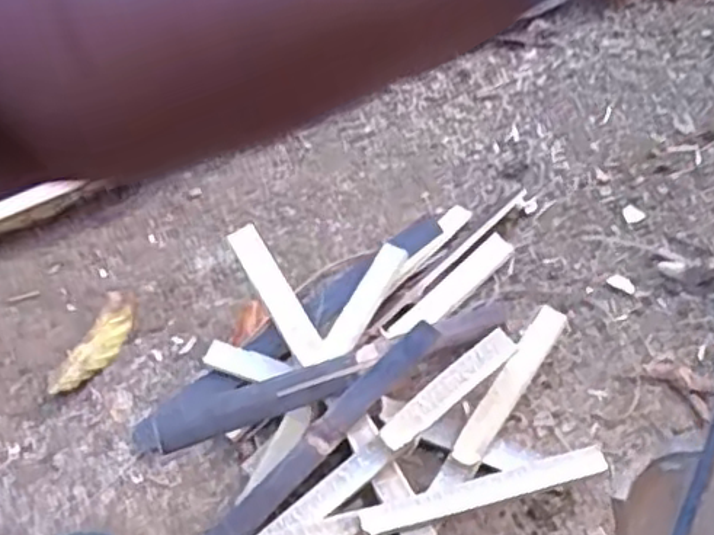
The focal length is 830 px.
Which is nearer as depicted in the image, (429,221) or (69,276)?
(429,221)

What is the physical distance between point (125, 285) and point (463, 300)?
338 mm

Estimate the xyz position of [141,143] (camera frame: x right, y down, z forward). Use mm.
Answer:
(-65, -38, 261)

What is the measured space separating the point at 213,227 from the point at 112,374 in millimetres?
186

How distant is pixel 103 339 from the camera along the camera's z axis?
0.789 metres

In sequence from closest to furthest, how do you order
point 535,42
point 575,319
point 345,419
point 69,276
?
point 345,419 → point 575,319 → point 69,276 → point 535,42

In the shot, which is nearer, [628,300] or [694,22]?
[628,300]

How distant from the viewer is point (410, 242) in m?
0.755

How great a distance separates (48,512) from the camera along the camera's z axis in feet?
2.304

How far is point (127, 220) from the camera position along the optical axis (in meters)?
0.906

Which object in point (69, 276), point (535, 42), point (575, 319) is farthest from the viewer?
point (535, 42)

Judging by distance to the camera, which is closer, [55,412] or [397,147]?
[55,412]

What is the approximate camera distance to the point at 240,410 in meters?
0.642

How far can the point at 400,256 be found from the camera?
0.748m

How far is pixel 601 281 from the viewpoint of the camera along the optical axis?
771 mm

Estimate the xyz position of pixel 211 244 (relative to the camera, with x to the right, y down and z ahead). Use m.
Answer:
(-0.147, -0.023, 0.865)

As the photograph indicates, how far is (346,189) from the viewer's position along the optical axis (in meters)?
0.887

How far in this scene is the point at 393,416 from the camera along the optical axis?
26.63 inches

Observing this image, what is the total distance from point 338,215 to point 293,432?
26.1 centimetres

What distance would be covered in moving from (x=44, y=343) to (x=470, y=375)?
0.416 meters

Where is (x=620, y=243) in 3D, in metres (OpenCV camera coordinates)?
(0.257, -0.024, 0.795)

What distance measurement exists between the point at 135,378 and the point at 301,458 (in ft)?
0.644

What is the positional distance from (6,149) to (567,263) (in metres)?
0.614
